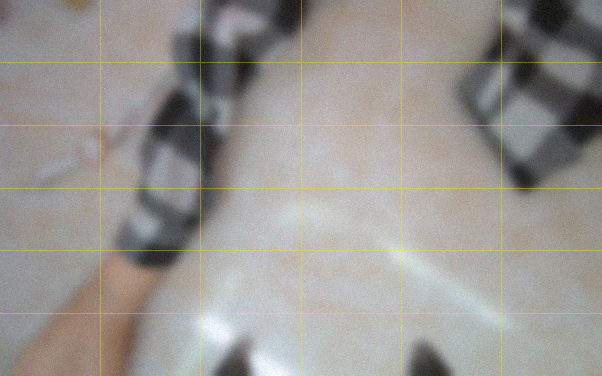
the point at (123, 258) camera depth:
27 centimeters.
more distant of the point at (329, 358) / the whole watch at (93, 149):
The whole watch at (93, 149).
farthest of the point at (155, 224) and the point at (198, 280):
The point at (198, 280).
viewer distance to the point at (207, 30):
24 centimeters.
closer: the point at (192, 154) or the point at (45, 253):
The point at (192, 154).
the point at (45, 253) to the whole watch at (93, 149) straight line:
11 centimeters.
